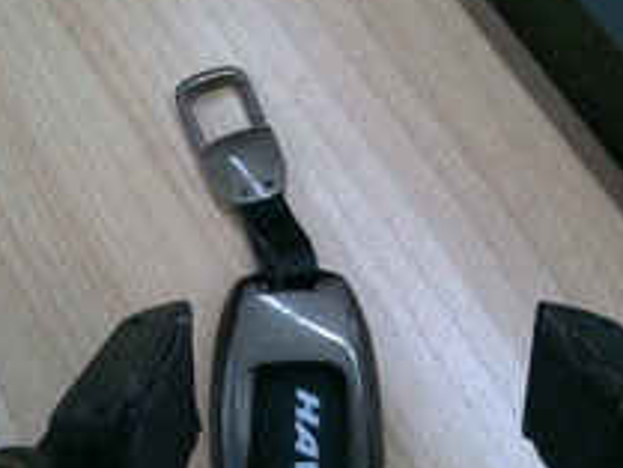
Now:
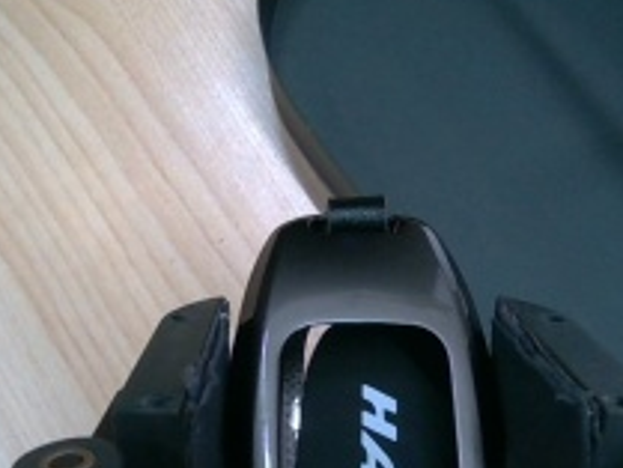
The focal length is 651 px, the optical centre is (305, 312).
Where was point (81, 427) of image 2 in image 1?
[196, 273]
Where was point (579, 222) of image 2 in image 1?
out of view
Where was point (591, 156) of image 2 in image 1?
out of view
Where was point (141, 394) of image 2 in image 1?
on the gripper
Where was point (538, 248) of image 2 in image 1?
out of view
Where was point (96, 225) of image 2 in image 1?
[210, 35]
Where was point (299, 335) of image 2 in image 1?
moved
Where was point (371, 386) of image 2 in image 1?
moved
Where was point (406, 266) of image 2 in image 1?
on the gripper
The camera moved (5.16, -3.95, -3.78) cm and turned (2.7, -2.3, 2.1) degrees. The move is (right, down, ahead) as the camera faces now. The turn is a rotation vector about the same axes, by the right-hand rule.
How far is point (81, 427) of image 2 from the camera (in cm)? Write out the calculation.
Same point in image 1: (196, 273)
Lens distortion: small
Corrected for the turn = (196, 273) rotated by (-2.7, 2.3, -2.1) degrees = (222, 307)
Disparity in x = 222 - 81 = 141 px
Pixels from centre = 222 - 305 = -83 px
Depth = (focal length * move right - pixels from centre * move ahead) / disparity = (651 * 5.16 - (-83) * (-3.78)) / 141 = (3359.16 - 313.74) / 141 = 3045.42 / 141 = 21.6 cm
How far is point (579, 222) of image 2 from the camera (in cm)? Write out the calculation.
Same point in image 1: out of view, so can't triangulate
Estimated depth ~ 22.2 cm
